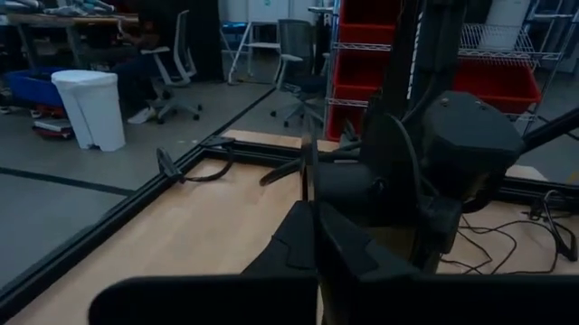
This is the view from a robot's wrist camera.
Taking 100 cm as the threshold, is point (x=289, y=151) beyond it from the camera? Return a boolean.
false

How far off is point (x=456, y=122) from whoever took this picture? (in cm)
21.2 cm

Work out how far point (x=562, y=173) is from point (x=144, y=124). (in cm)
384.4 cm

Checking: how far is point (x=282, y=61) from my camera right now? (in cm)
310.8 cm

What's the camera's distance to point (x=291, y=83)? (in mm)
3099 mm

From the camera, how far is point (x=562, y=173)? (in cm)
219.7 cm

